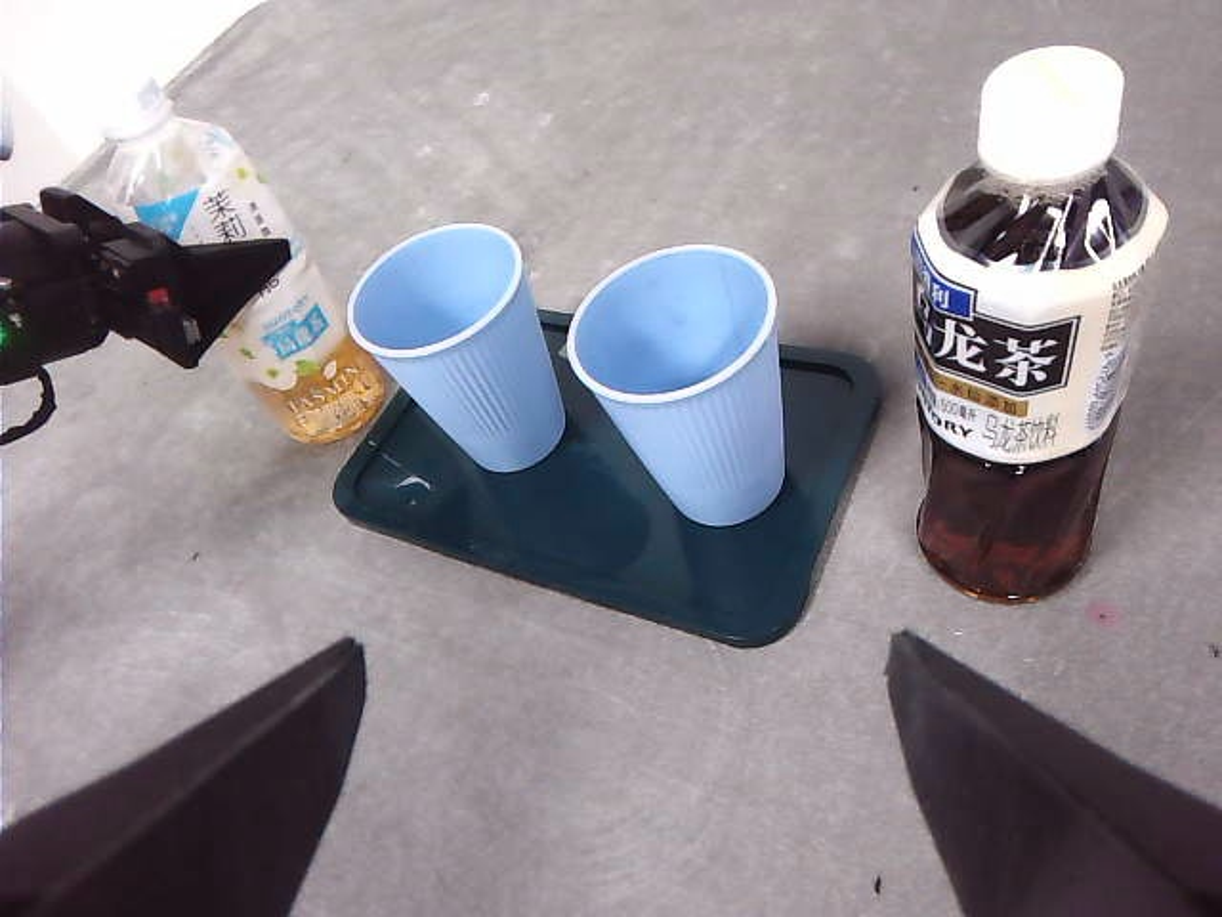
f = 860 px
**Question:** Suppose a life-size photo of the bottle at (1033, 247) is scaled to the real-world size of the white cap at (1051, 104). Does it get enlarged?
**Answer:** no

**Question:** Suppose the bottle at (1033, 247) is pushed on its right side, camera view. Does it slide toward the blue cup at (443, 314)?
**Answer:** yes

**Question:** Because of the white cap at (1051, 104), which side of the frame is the risky lane, right or left?
**Answer:** right

**Question:** If your gaze crosses the photo side to side and lands on the white cap at (1051, 104) earlier than the blue cup, which edge is it heading toward, right or left?
**Answer:** left

**Question:** Left or right: which direction should I push the bottle at (1033, 247) to close its gap with the photo's centre line?
**Answer:** left

**Question:** If you slide a sheet of paper down over the printed photo from its top edge, which of the white cap at (1051, 104) or the blue cup gets hidden first?
**Answer:** the white cap

